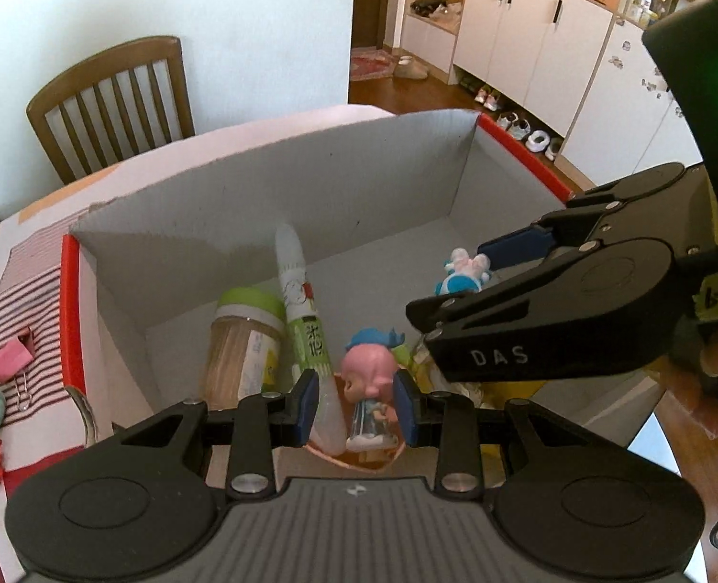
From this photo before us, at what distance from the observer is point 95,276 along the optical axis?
0.151m

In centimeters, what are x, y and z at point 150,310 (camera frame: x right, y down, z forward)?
(-14.1, 1.3, 21.4)

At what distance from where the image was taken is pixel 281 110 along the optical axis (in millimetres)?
1027

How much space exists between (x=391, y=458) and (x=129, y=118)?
1.056 metres

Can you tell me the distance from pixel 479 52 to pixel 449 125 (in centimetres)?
214.1

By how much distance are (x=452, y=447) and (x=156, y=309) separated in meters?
0.215

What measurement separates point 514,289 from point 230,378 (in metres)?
0.140

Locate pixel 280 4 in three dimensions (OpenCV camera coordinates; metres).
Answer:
(-0.213, -0.790, 0.731)

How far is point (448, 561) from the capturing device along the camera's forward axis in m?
0.040

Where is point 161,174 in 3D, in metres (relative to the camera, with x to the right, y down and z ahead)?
(-0.206, -0.122, 0.319)

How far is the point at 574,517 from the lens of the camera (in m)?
0.043

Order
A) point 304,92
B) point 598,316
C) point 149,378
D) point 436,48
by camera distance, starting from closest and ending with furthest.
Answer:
point 598,316, point 149,378, point 304,92, point 436,48

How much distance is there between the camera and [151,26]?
1.973 feet

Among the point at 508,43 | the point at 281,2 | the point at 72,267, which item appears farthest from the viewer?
the point at 508,43

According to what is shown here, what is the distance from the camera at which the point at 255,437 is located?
0.077m

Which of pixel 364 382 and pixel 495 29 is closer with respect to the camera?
pixel 364 382

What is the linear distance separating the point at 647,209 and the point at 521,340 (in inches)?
3.32

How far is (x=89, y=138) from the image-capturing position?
711 mm

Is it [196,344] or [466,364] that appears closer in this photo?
[466,364]

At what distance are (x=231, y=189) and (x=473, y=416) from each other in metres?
0.168

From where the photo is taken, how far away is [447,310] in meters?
0.133

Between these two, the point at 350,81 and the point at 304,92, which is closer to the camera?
the point at 304,92

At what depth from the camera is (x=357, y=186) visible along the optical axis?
0.231 m
